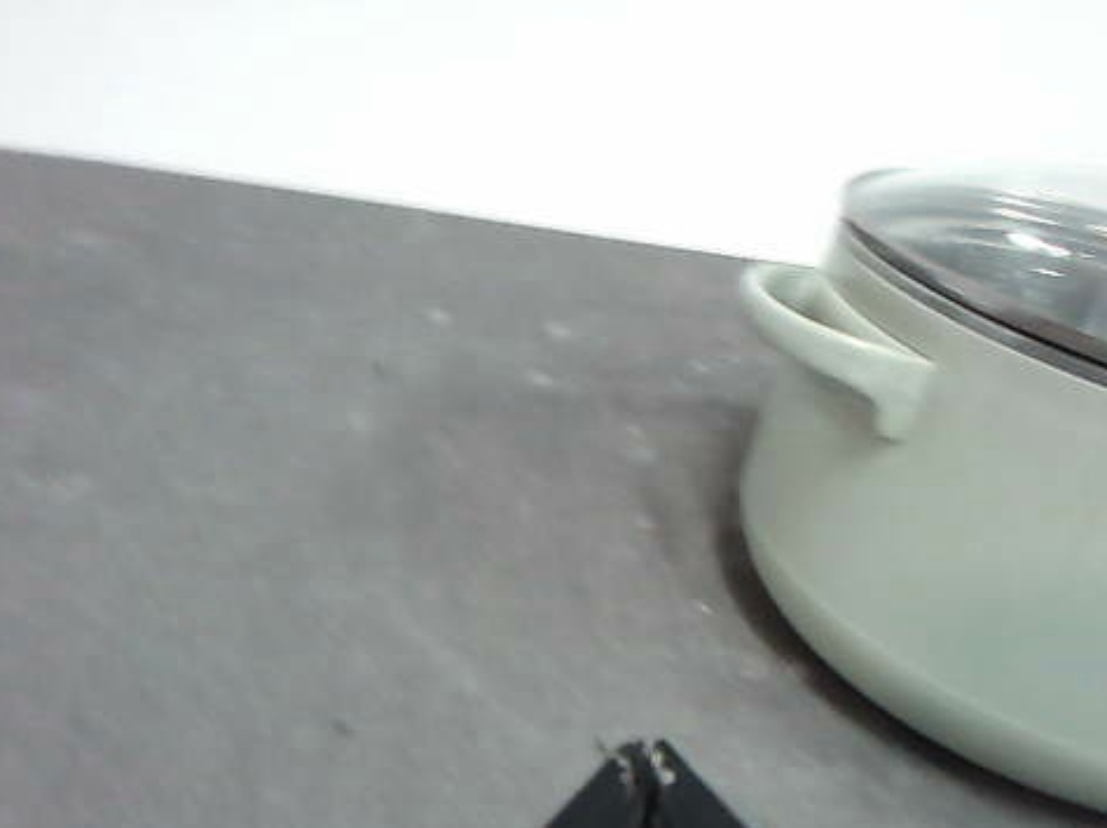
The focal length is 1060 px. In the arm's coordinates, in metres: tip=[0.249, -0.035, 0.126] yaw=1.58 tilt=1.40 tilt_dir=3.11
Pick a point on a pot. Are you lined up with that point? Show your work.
Pot: pixel (1061, 468)
Where the gripper would land, going straight down: below the picture
Offset right in the picture ≈ 0.108 m
Offset up in the picture ≈ 0.143 m
Picture right, in the arm's axes = (cos(yaw), sin(yaw)) = (cos(1.58), sin(1.58)) = (-0.009, 1.000)
Picture up, in the arm's axes = (-sin(yaw), cos(yaw)) = (-1.000, -0.009)
Move = offset right × picture right + offset up × picture up = 0.108 × (-0.009, 1.000) + 0.143 × (-1.000, -0.009) = (-0.144, 0.107) m
New position = tip + move = (0.249, -0.035) + (-0.144, 0.107) = (0.105, 0.072) m
Length of the move = √((-0.144)² + 0.107²) = 0.179 m
Lined up (within 0.02 m)? 0.179 ≥ 0.02, so no
